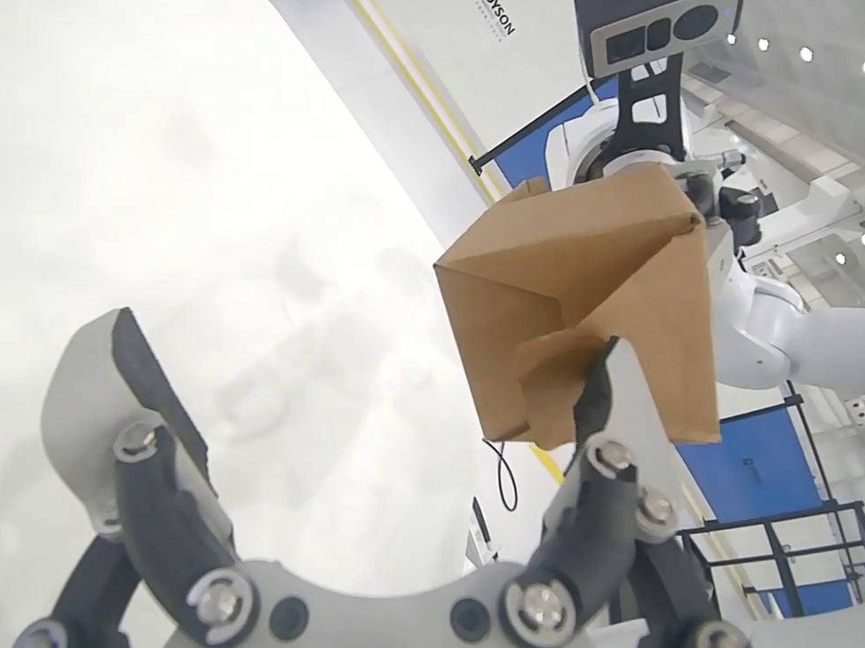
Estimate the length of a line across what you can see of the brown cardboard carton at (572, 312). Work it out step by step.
True span ≈ 8.1 cm
Endpoints: (450, 323), (710, 300)
Span in the image = √((710 - 450)² + (323 - 300)²) = 261 px
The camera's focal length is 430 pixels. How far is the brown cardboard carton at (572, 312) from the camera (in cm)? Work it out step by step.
Distance from the camera = focal length · true span / span in the image = 430 · 8.1 / 261 = 13.3 cm
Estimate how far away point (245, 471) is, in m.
0.279
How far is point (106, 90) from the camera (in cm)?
30.2
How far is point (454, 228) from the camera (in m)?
2.351
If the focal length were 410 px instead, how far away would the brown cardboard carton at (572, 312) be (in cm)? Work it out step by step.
Distance from the camera = focal length · true span / span in the image = 410 · 8.1 / 261 = 12.7 cm
